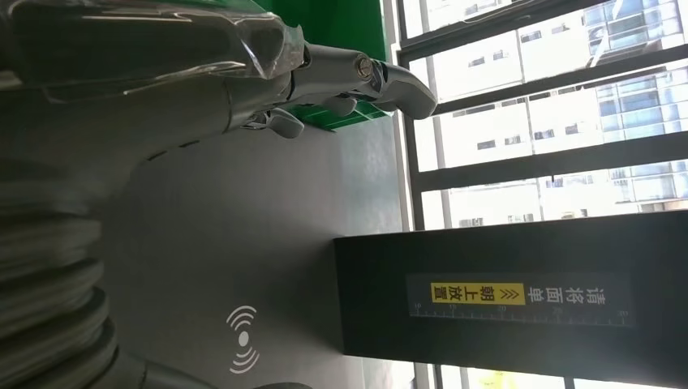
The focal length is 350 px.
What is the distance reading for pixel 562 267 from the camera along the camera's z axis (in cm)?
28.6

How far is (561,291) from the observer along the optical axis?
286mm

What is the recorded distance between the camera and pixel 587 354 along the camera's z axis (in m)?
0.275

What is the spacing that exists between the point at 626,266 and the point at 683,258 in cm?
3.3

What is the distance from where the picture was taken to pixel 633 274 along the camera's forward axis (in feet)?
0.860

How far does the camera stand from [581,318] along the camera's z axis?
0.278m

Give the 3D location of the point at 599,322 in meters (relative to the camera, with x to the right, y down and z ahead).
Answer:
(0.200, 0.098, 0.271)

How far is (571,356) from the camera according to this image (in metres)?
0.281

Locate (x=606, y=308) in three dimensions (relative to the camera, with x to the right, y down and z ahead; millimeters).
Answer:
(203, 86, 269)

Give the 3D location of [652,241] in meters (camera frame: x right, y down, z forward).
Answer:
(0.229, 0.033, 0.258)

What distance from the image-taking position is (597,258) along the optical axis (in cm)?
27.4

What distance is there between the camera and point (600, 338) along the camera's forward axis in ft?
0.887

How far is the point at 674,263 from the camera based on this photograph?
0.251 meters
